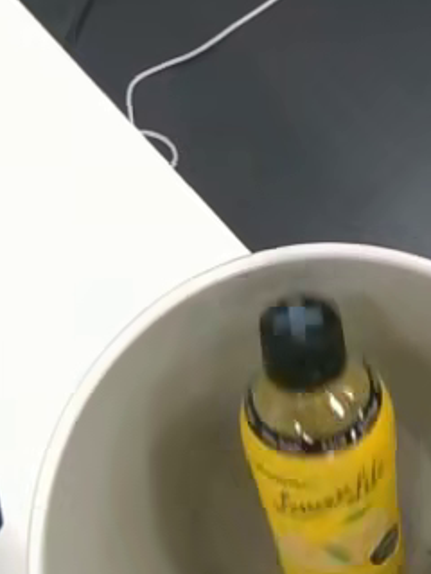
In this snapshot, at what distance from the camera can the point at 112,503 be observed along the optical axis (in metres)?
0.309

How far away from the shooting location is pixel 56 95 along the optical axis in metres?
0.562

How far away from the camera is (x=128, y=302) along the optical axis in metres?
0.510

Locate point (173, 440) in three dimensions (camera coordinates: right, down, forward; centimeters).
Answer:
(-2.1, 7.8, 36.2)

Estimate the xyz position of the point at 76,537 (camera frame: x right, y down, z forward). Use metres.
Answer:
(-0.053, 0.095, 0.273)

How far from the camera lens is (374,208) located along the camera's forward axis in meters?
1.246

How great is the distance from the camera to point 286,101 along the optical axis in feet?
4.369

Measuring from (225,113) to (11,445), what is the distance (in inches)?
38.12

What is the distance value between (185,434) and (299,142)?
100.7cm

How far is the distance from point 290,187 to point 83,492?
1.055 meters

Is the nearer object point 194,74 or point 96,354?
point 96,354

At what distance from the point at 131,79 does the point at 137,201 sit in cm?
93.7

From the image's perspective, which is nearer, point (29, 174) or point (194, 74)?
point (29, 174)

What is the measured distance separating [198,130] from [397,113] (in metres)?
0.374

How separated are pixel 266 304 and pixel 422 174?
3.425 feet

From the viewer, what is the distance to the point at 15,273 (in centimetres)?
52.8

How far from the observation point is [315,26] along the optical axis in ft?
4.490

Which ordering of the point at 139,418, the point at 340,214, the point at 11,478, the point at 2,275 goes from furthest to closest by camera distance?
the point at 340,214 → the point at 2,275 → the point at 11,478 → the point at 139,418

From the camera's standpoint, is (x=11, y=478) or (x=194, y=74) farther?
(x=194, y=74)

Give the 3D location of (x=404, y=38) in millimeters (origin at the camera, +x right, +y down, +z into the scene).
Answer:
(365, -479, 1332)

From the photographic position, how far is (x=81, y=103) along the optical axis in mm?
557

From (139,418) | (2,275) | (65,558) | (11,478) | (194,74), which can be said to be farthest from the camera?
(194,74)

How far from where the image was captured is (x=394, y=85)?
1308 millimetres
